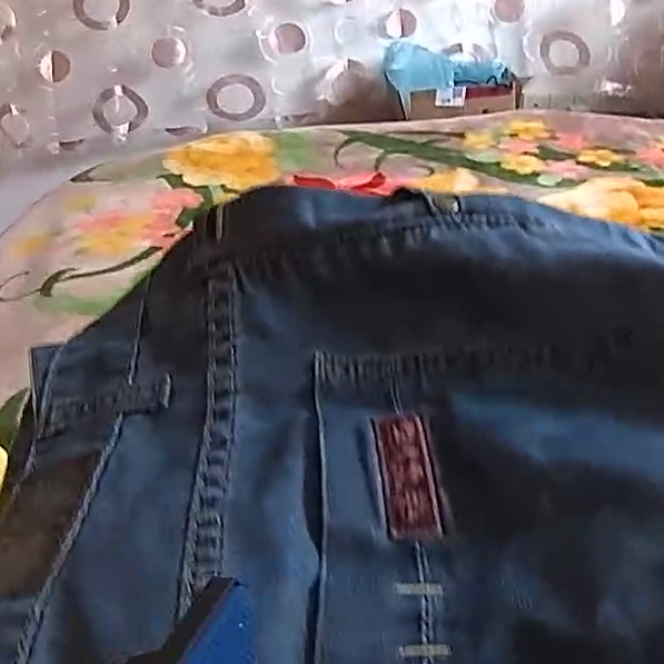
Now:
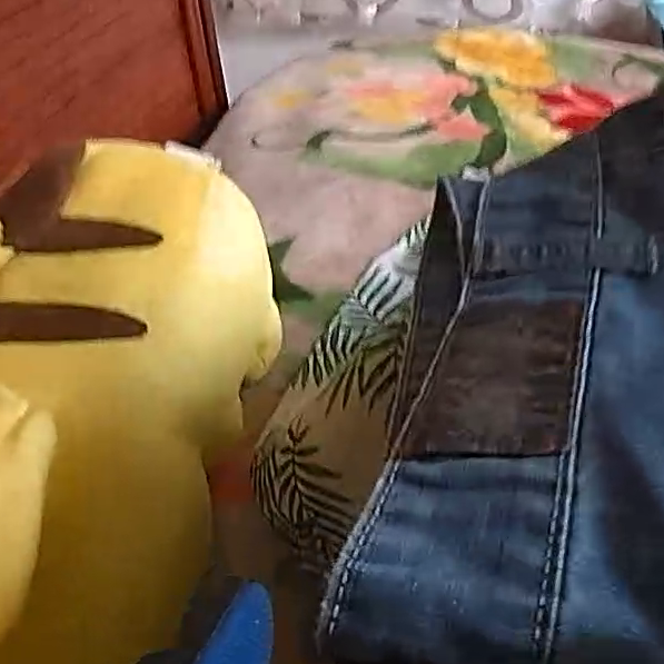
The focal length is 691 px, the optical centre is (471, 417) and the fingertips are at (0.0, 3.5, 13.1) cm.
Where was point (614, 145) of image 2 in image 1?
[152, 291]
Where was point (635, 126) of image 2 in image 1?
[175, 265]
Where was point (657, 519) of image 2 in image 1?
[89, 642]
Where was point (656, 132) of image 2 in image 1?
[186, 268]
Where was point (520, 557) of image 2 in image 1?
out of view
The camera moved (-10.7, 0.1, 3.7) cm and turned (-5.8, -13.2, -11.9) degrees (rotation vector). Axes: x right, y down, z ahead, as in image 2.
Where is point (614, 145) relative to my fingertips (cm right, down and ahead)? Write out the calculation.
In image 1: (152, 291)
Lens distortion: too large to triangulate
Depth: about 24.0 cm
Right of the camera: about 5.4 cm
Down from the camera: about -10.2 cm
From the fingertips = (right, down, depth) - fingertips = (5.4, -10.2, 24.0) - (0.0, 3.5, 13.1) = (5.4, -13.7, 10.9) cm
Is that point where the fingertips would close? no
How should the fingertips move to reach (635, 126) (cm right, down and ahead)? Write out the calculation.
In image 1: (175, 265)
Lens distortion: too large to triangulate
Depth: about 24.0 cm
Right of the camera: about 6.2 cm
Down from the camera: about -11.0 cm
From the fingertips = (right, down, depth) - fingertips = (6.2, -11.0, 24.0) - (0.0, 3.5, 13.1) = (6.2, -14.5, 10.9) cm
Is that point where the fingertips would close? no
